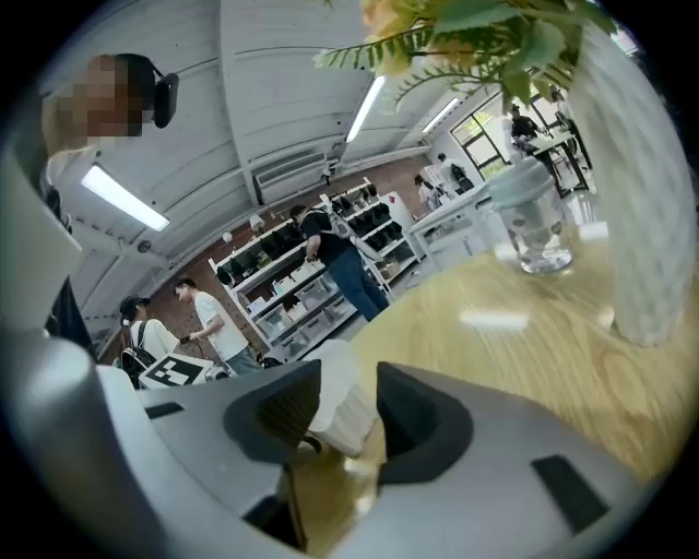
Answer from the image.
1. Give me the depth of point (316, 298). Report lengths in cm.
233.2 cm
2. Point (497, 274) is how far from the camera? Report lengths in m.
0.241 m
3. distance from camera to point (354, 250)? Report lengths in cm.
175.9 cm
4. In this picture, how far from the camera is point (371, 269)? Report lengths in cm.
263.4 cm
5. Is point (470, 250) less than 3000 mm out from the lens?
yes
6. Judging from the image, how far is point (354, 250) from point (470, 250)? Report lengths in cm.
135.0 cm
